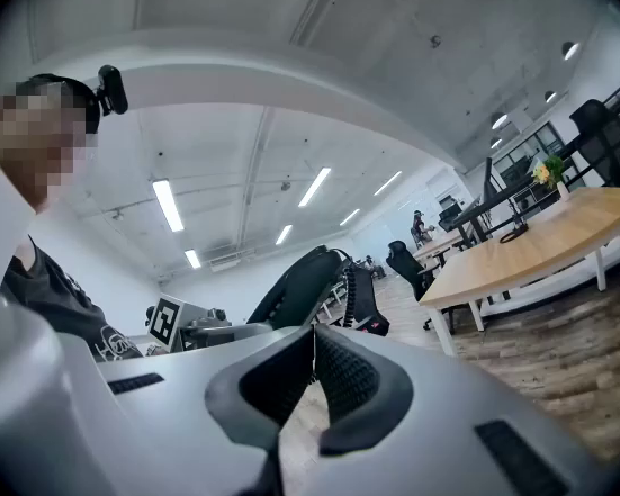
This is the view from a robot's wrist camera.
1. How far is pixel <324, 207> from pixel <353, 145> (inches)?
98.9 inches
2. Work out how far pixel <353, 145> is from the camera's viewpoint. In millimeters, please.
3550 millimeters
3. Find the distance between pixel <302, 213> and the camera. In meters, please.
5.443 meters
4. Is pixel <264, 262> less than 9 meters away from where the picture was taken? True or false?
True
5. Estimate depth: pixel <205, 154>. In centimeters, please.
210.7 centimeters
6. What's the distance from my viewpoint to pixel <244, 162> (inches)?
102.5 inches
